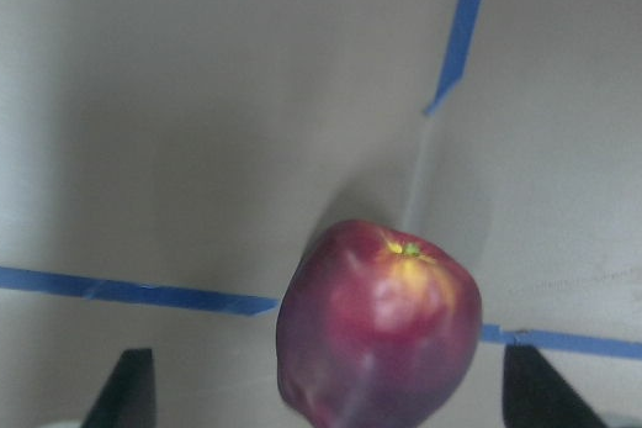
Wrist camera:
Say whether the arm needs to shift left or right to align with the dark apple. Right.
